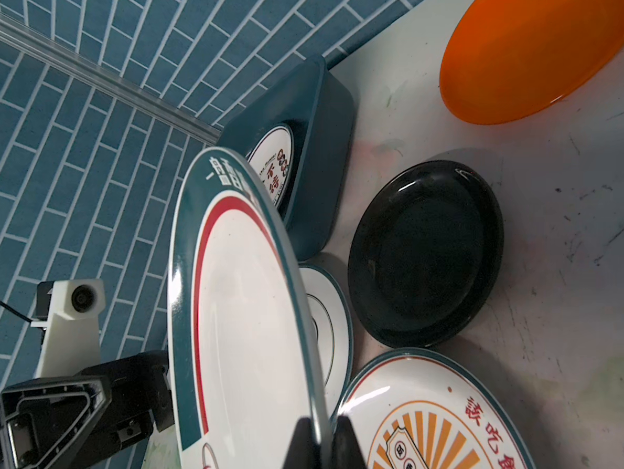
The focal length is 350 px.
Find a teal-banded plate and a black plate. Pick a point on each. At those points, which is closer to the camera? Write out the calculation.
Teal-banded plate: at (246, 367), depth ~ 16.7 cm
Black plate: at (428, 240), depth ~ 30.3 cm
Comparison: 16.7 < 30.3
Closer to the camera: teal-banded plate
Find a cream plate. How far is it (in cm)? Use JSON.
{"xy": [442, 446], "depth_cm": 23.9}
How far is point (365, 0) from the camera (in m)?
0.481
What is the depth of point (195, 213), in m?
0.185
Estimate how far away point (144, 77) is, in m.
0.747
